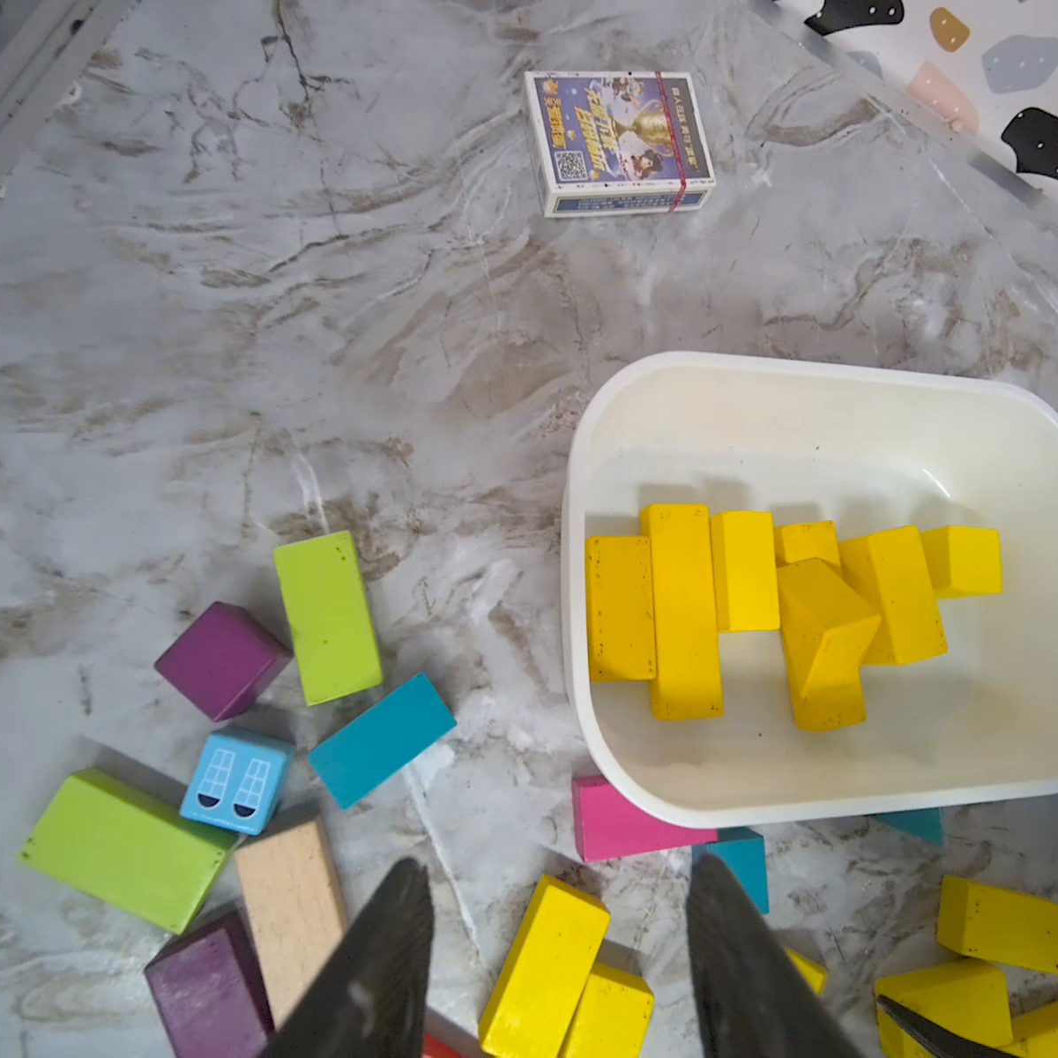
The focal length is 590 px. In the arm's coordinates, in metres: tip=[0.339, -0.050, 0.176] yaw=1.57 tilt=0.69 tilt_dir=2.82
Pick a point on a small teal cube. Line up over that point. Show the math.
Small teal cube: at (228, 799)
Spot straight below the gripper: (466, 752)
Gap right in the picture ~ -0.086 m
Gap up in the picture ~ -0.010 m
Picture right, in the arm's axes = (cos(yaw), sin(yaw)) = (cos(1.57), sin(1.57)) = (0.001, 1.000)
Picture up, in the arm's axes = (-sin(yaw), cos(yaw)) = (-1.000, 0.001)
Move = gap right * picture right + gap up * picture up = -0.086 * (0.001, 1.000) + (-0.010) * (-1.000, 0.001) = (0.010, -0.086) m
New position = tip + move = (0.339, -0.050) + (0.010, -0.086) = (0.349, -0.136) m
Length of the move = sqrt(0.010**2 + (-0.086)**2) = 0.087 m
Lined up before the move (within 0.02 m)? 0.087 >= 0.02, so no
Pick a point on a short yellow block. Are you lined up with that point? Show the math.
Short yellow block: at (745, 570)
Spot straight below the gripper: (466, 752)
Gap right in the picture ~ 0.113 m
Gap up in the picture ~ 0.070 m
Picture right, in the arm's axes = (cos(yaw), sin(yaw)) = (cos(1.57), sin(1.57)) = (0.001, 1.000)
Picture up, in the arm's axes = (-sin(yaw), cos(yaw)) = (-1.000, 0.001)
Move = gap right * picture right + gap up * picture up = 0.113 * (0.001, 1.000) + 0.070 * (-1.000, 0.001) = (-0.070, 0.113) m
New position = tip + move = (0.339, -0.050) + (-0.070, 0.113) = (0.269, 0.063) m
Length of the move = sqrt((-0.070)**2 + 0.113**2) = 0.133 m
Lined up (within 0.02 m)? 0.133 >= 0.02, so no
